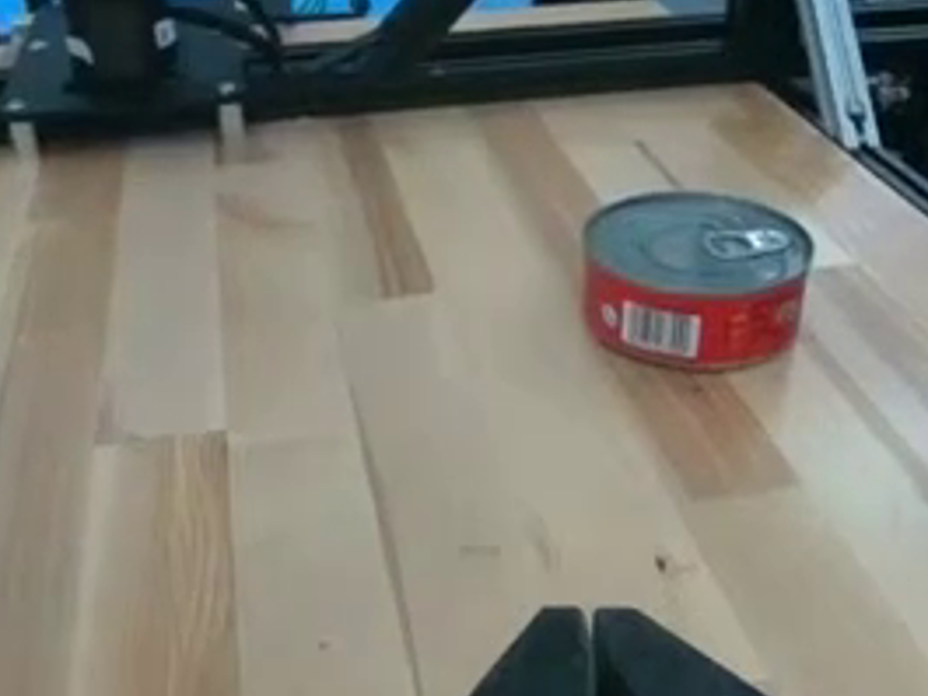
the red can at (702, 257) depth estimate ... 0.411 meters
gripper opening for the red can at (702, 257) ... 0.077 meters
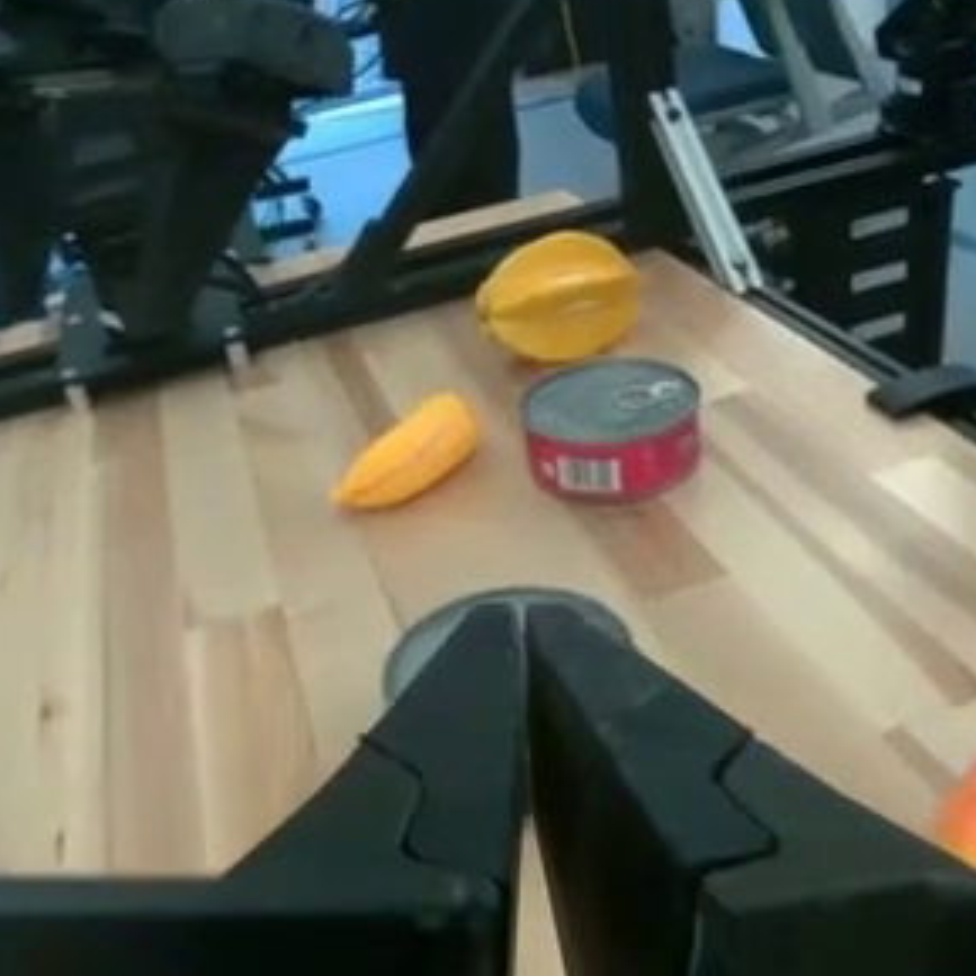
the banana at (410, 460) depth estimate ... 0.527 meters
